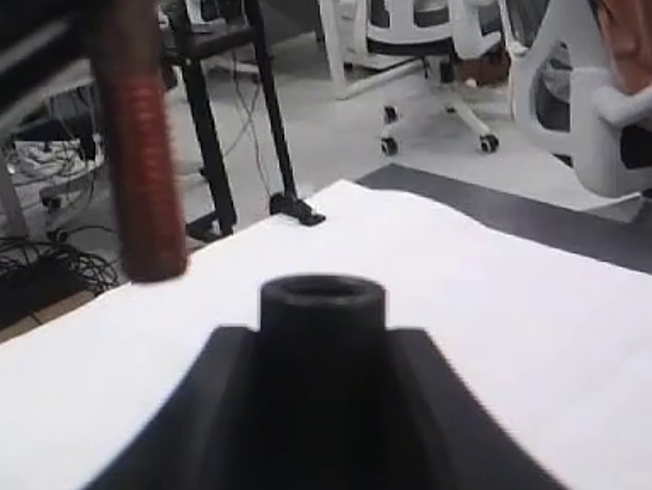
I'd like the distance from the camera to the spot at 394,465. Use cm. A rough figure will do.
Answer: 11
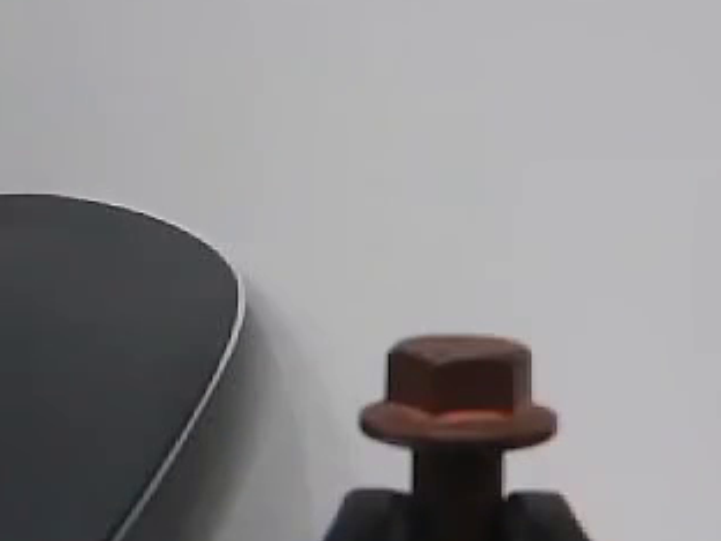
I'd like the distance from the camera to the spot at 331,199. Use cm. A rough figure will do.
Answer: 99
